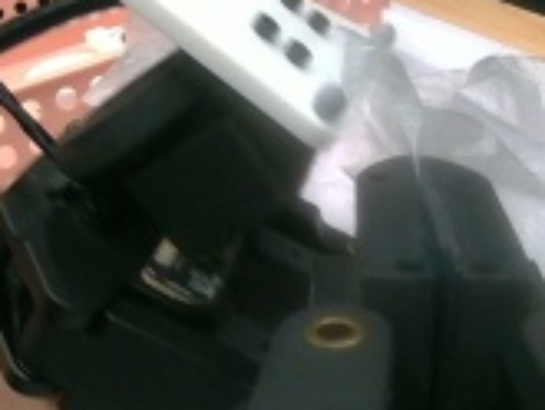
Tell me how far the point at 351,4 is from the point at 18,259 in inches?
11.33

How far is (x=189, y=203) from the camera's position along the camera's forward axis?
5.32 inches

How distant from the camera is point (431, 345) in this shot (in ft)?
0.271

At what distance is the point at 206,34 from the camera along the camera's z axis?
0.127 metres

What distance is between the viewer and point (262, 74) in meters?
0.122

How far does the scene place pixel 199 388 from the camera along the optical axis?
13.2 cm

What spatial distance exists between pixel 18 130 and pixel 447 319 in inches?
10.04

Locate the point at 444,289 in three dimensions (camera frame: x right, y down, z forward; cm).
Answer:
(2.0, 1.0, 8.1)

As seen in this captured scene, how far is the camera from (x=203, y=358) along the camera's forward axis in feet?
0.436

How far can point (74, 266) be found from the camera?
0.413 ft

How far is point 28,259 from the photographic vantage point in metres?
0.122

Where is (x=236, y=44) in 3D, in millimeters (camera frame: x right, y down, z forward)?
(-6, -27, 124)

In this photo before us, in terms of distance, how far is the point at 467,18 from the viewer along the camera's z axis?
1.707ft

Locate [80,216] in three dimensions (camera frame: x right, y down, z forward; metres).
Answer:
(-0.033, 0.002, 0.129)
